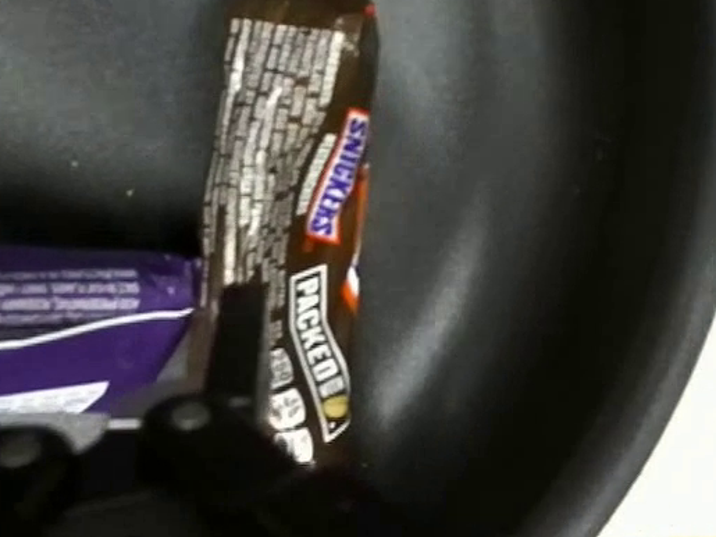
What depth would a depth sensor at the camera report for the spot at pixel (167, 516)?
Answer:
Around 10.8 centimeters.
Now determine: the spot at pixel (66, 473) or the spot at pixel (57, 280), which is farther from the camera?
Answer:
The spot at pixel (57, 280), I'd say.
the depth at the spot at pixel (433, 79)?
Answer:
Looks like 22.5 centimeters.
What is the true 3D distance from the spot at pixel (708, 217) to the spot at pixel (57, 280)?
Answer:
About 12.3 centimeters, straight-line.
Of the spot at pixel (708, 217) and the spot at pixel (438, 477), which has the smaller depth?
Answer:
Should be the spot at pixel (708, 217).
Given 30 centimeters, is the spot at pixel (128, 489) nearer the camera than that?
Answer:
Yes.
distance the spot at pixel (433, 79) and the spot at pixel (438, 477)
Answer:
Just about 9.5 centimeters.
